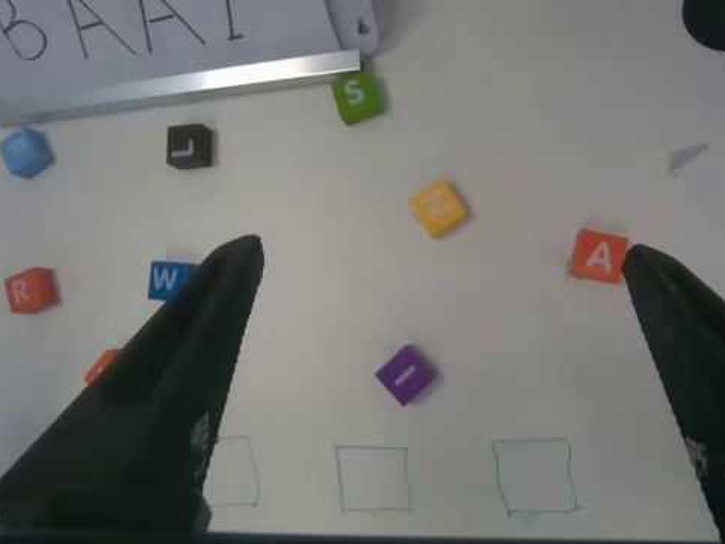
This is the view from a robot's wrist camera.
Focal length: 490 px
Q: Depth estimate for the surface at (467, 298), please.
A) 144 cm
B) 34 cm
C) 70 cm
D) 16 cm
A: B) 34 cm
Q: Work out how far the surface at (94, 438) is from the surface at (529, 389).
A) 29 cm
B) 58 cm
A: A) 29 cm
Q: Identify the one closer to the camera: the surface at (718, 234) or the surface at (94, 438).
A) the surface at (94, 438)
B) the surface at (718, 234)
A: A) the surface at (94, 438)
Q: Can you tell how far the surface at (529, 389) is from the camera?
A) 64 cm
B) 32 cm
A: B) 32 cm
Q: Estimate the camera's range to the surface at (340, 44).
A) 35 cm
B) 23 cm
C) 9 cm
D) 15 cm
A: A) 35 cm
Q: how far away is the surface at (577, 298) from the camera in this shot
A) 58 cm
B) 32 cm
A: B) 32 cm
